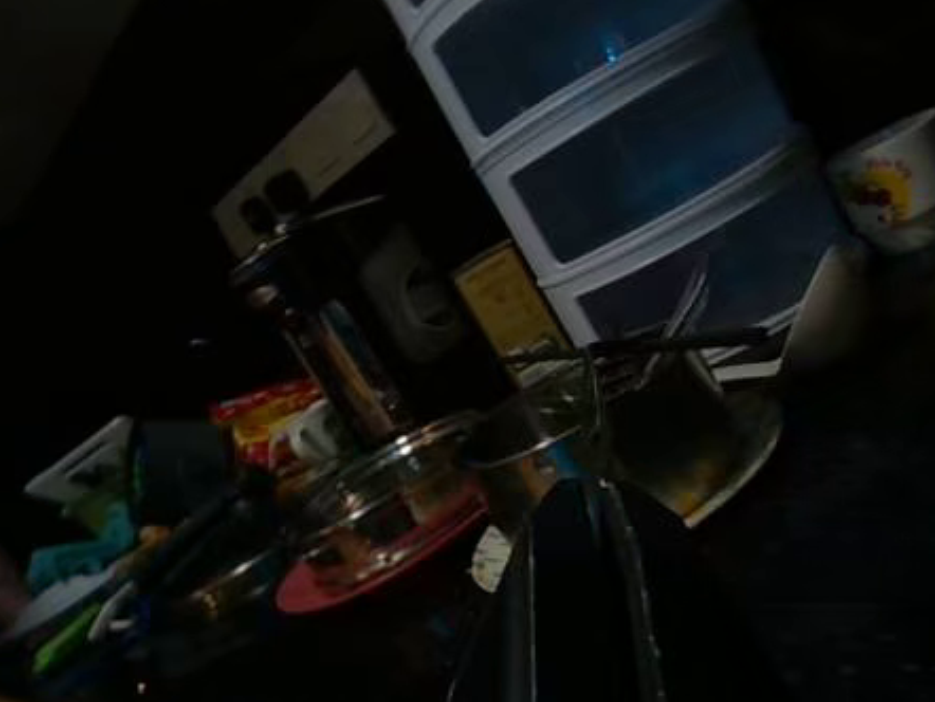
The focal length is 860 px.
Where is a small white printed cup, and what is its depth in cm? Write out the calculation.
Location: (900, 170)
Endpoints: (878, 134), (932, 242)
Size in the image = sqrt((932 - 878)**2 + (242 - 134)**2) = 121 px
Real size ~ 8.2 cm
Depth = focal length * real size / size in the image = 860 * 8.2 / 121 = 58.3 cm
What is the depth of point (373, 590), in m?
0.52
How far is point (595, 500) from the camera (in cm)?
10.1
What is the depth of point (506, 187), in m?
0.60
